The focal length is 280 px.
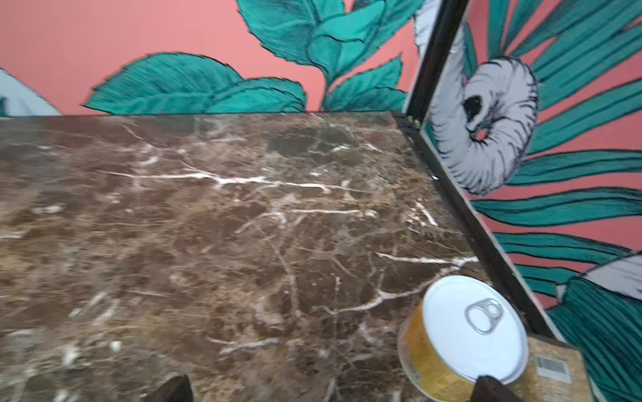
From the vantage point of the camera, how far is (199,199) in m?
0.34

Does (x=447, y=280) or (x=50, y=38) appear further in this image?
(x=50, y=38)

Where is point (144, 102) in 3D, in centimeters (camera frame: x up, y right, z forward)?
(14.1, -27.6, 46.7)

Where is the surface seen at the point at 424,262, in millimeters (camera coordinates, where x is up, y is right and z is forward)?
(-64, 114, 303)

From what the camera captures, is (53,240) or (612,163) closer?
(612,163)

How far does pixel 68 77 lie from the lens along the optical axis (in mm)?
427

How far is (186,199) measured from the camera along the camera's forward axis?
33.4 centimetres

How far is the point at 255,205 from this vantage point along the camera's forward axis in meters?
0.34

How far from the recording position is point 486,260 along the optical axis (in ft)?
1.05

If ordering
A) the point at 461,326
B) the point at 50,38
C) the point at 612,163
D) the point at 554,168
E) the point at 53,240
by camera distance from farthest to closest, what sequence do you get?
the point at 50,38 > the point at 554,168 > the point at 53,240 > the point at 612,163 > the point at 461,326

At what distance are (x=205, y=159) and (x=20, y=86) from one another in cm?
28.5

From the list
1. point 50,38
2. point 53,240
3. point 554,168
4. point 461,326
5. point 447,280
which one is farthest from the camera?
point 50,38

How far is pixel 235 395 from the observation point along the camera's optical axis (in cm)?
20.6

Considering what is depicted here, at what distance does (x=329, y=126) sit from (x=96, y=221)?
0.32 meters

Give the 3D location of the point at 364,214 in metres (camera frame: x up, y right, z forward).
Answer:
(-0.017, 0.054, 0.343)

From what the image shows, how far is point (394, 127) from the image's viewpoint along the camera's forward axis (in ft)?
1.57

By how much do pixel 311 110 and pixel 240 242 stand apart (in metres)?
0.31

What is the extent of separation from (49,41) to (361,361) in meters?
0.53

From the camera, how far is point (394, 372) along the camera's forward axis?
0.737ft

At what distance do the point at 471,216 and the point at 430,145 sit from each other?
18.0 cm

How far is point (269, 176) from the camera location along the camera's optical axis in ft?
1.22

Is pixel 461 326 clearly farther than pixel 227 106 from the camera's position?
No

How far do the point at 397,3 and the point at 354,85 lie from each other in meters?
0.12
